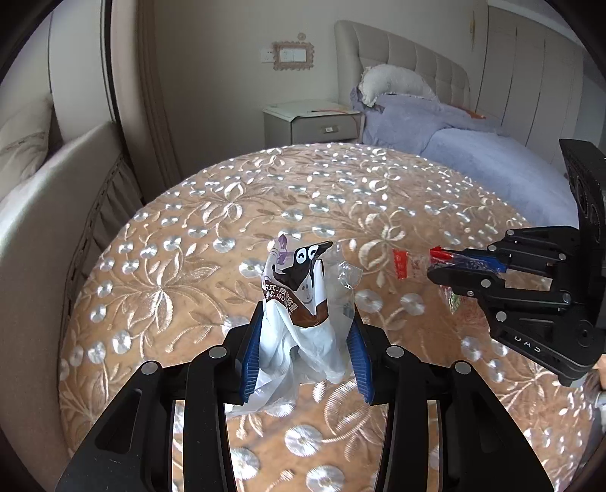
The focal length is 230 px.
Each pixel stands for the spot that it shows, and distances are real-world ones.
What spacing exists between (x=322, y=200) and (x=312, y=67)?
4.418ft

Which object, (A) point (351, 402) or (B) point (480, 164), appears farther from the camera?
(B) point (480, 164)

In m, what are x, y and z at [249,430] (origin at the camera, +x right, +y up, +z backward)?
(-0.037, -0.120, -0.121)

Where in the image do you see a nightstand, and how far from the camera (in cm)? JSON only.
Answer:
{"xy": [311, 123], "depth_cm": 102.2}

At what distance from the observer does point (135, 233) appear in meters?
0.249

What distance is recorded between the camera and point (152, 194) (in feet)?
2.382

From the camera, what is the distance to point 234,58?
87.3cm

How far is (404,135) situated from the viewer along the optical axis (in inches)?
38.10

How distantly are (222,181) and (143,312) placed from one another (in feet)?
0.743

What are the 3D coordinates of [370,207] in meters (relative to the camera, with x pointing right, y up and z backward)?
(0.087, 0.061, -0.294)

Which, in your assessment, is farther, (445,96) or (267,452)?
(445,96)

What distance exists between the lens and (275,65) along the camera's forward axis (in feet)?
3.303

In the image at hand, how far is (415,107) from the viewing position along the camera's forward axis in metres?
0.973

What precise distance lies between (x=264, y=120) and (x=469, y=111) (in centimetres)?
201.1

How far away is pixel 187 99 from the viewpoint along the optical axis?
0.902 metres

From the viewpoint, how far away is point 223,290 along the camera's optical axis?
200 mm

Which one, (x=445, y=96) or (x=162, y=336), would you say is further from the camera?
(x=445, y=96)

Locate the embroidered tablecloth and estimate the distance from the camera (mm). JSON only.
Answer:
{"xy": [182, 273], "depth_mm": 211}

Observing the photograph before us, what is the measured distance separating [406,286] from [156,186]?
87.0cm
